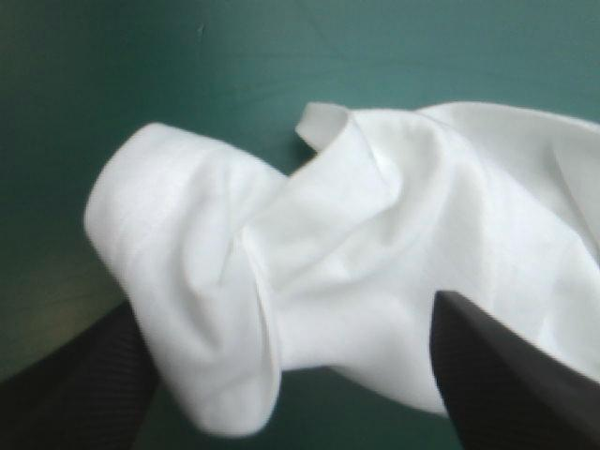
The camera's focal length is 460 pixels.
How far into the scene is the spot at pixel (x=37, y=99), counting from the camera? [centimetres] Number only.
17.4
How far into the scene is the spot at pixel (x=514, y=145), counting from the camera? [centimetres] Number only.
18.0
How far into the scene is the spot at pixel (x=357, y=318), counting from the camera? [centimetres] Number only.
15.6
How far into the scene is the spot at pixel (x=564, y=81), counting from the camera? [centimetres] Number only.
18.5
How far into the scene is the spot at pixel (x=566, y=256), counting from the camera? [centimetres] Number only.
17.2
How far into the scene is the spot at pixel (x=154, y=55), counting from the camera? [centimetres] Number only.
17.6
